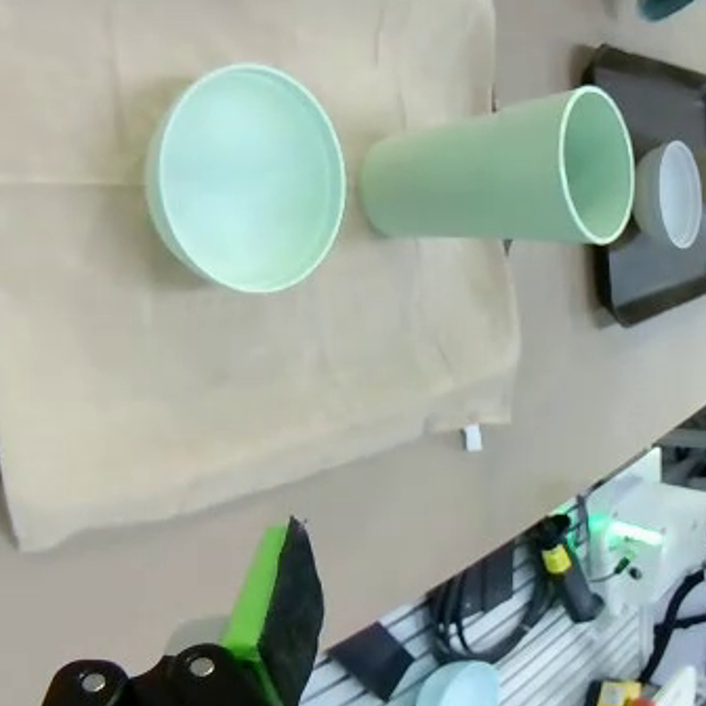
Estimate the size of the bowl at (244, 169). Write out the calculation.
True size ≈ 11.5 cm
Edges: (245, 66), (245, 291)
Size in the image = 291 − 66 = 225 px
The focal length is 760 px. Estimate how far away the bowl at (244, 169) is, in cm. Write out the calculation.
Distance = focal length × true size / size in the image = 760 × 11.5 / 225 = 38.8 cm
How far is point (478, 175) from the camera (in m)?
0.418
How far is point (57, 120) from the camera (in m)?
0.328
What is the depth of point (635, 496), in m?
1.060
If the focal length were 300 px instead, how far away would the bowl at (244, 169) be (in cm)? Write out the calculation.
Distance = focal length × true size / size in the image = 300 × 11.5 / 225 = 15.3 cm
